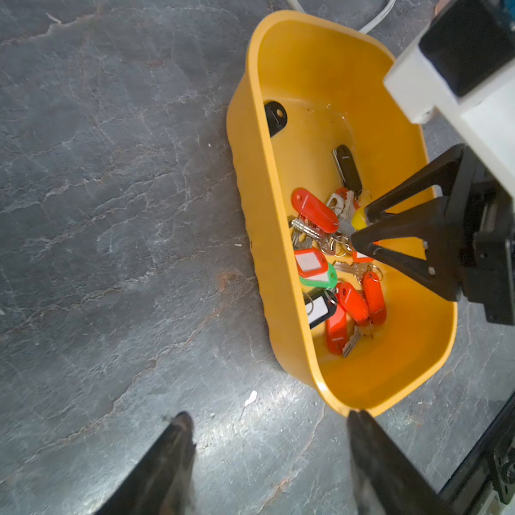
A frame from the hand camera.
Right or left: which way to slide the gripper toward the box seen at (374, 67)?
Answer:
Right
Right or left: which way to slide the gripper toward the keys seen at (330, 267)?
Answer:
Right
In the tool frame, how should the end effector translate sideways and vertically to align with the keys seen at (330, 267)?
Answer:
Right: 5.2 centimeters, down: 3.1 centimeters
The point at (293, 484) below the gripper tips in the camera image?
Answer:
Yes
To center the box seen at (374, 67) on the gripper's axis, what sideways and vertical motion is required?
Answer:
Right: 8.5 centimeters, up: 11.4 centimeters
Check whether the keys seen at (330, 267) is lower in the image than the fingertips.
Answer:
No
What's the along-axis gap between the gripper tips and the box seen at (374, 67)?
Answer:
21.3 centimeters
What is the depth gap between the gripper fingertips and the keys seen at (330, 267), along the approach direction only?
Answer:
16.0 centimeters
